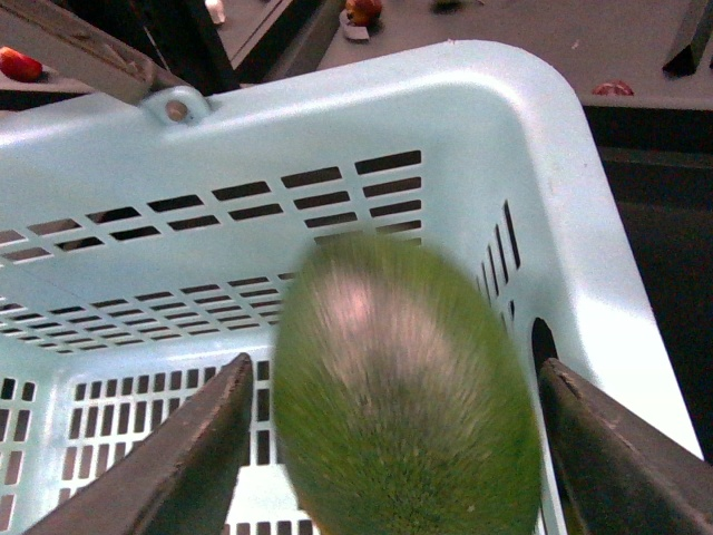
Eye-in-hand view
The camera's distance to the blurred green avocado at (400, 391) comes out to 9.1 centimetres.
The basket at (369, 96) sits 14.4 centimetres from the camera.
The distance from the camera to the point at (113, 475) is 6.4 centimetres.
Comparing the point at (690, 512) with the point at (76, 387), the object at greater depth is the point at (76, 387).
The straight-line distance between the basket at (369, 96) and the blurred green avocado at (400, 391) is 9.7 centimetres.
